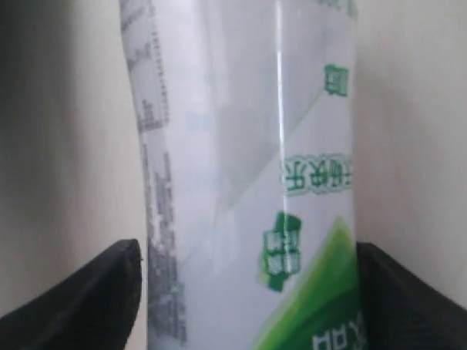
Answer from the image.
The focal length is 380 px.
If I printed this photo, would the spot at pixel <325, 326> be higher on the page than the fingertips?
No.
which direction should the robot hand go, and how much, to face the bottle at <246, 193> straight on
0.1 inches to the left / 1.6 inches up.
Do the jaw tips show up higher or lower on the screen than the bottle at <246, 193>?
Lower.
